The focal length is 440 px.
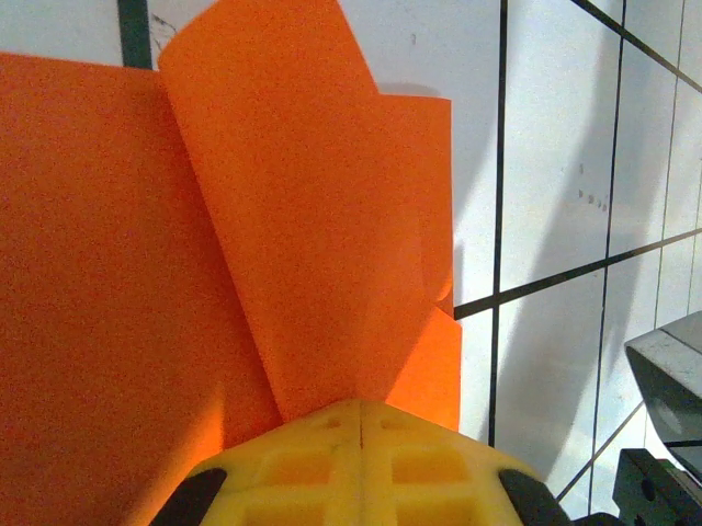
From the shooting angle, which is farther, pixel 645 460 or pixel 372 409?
pixel 645 460

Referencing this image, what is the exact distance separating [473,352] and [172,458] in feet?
0.288

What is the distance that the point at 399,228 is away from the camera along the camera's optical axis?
9.8 centimetres

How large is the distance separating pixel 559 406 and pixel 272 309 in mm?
152

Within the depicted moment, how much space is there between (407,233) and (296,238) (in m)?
0.031

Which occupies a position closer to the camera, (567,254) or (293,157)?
(293,157)

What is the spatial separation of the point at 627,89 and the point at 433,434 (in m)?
0.199

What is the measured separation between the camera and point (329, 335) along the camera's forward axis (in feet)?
0.288

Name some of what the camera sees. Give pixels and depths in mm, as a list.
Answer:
- paper [99, 274]: 59 mm

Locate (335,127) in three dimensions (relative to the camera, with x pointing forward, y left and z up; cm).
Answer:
(8.3, 0.3, 2.6)

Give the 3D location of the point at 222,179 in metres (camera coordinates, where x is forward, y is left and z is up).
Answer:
(0.068, 0.020, 0.014)

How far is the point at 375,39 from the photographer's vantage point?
0.294 feet

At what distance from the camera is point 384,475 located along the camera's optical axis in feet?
0.207

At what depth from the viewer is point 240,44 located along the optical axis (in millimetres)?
67

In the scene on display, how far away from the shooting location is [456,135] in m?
0.112

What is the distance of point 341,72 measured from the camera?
8.1 cm

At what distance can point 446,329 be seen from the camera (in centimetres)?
11.4

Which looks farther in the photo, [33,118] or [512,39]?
[512,39]
